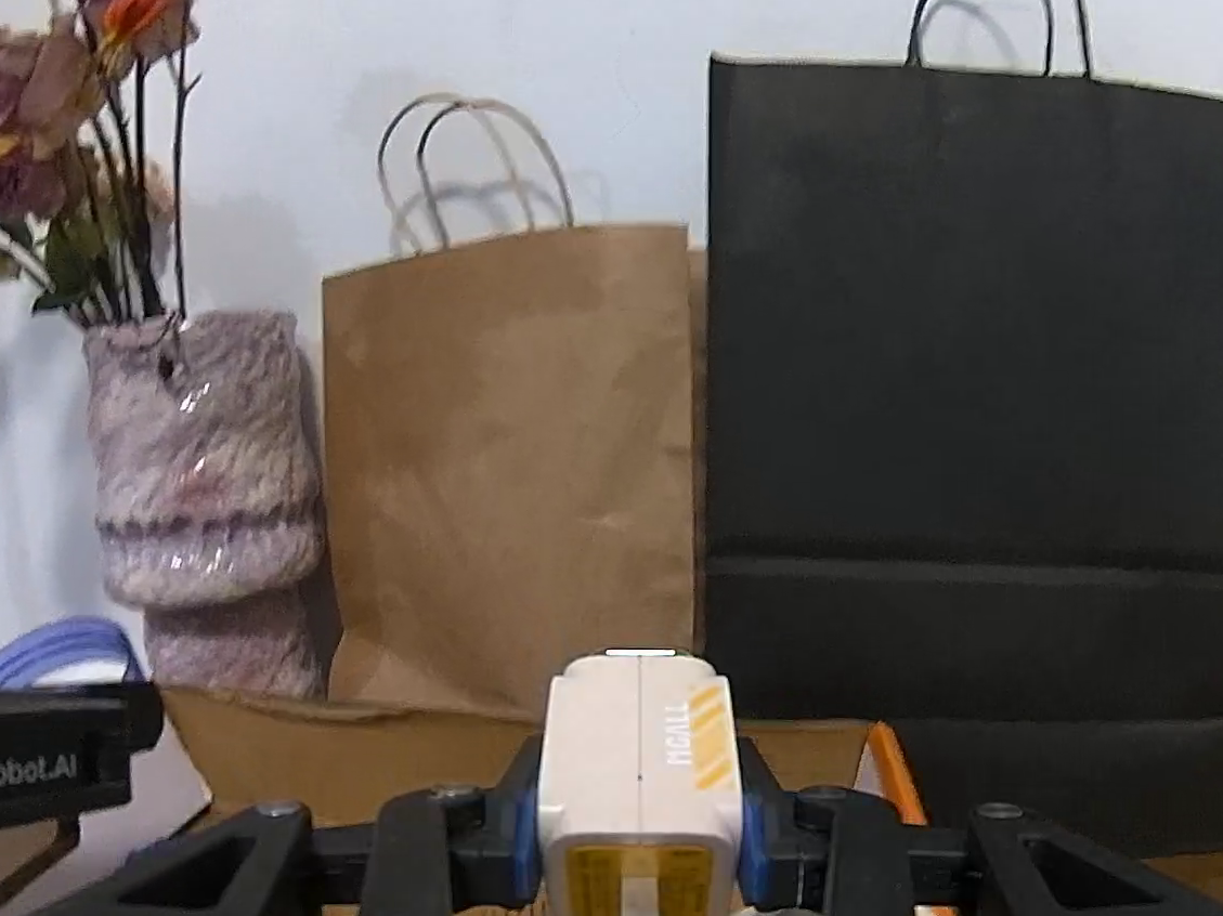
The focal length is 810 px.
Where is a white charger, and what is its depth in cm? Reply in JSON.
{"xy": [638, 802], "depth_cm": 11.0}
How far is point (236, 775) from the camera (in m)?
0.332
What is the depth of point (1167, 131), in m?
0.230
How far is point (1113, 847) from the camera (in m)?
0.287
